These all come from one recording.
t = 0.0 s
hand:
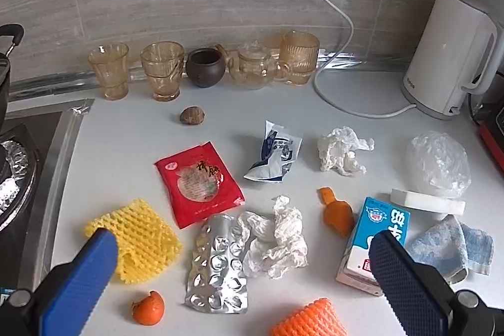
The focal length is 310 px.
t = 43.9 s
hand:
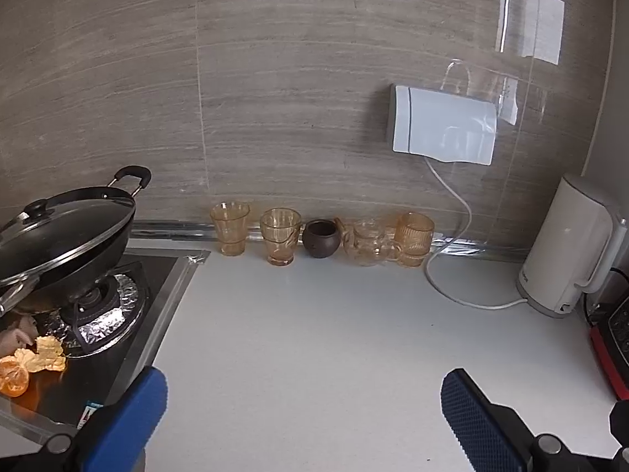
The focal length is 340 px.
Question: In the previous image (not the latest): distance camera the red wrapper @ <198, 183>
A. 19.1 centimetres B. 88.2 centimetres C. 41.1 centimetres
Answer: C

